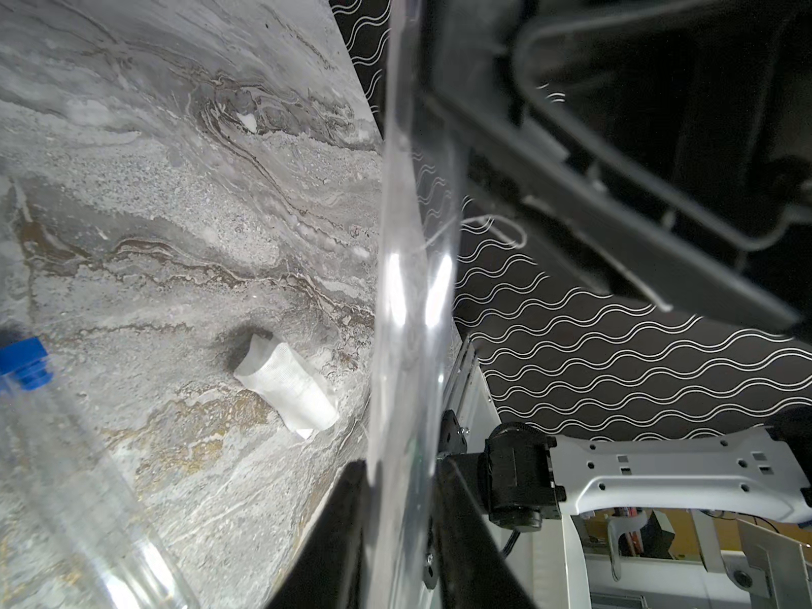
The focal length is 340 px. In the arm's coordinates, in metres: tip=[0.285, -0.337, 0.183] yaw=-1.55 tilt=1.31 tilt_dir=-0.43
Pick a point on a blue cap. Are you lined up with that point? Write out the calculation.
Blue cap: at (20, 360)
Where the gripper would land if it went straight down: (109, 502)
Error right in the image ≈ -0.059 m
Error up in the image ≈ 0.046 m
Image right, in the arm's axes = (cos(yaw), sin(yaw)) = (cos(-1.55), sin(-1.55)) = (0.021, -1.000)
Image up, in the arm's axes = (-sin(yaw), cos(yaw)) = (1.000, 0.021)
Move = error right × image right + error up × image up = -0.059 × (0.021, -1.000) + 0.046 × (1.000, 0.021) = (0.045, 0.060) m
Target = tip + move = (0.285, -0.337) + (0.045, 0.060) = (0.330, -0.277) m
Distance to move = √(0.045² + 0.060²) = 0.075 m
Lined up (within 0.02 m)? 0.075 ≥ 0.02, so no
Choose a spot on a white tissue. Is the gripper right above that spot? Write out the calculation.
White tissue: at (273, 371)
Where the gripper would land if it went straight down: (109, 502)
Error right in the image ≈ 0.067 m
Error up in the image ≈ 0.083 m
Image right, in the arm's axes = (cos(yaw), sin(yaw)) = (cos(-1.55), sin(-1.55)) = (0.021, -1.000)
Image up, in the arm's axes = (-sin(yaw), cos(yaw)) = (1.000, 0.021)
Move = error right × image right + error up × image up = 0.067 × (0.021, -1.000) + 0.083 × (1.000, 0.021) = (0.084, -0.065) m
Target = tip + move = (0.285, -0.337) + (0.084, -0.065) = (0.369, -0.402) m
Distance to move = √(0.084² + (-0.065)²) = 0.106 m
Lined up (within 0.02 m)? 0.106 ≥ 0.02, so no
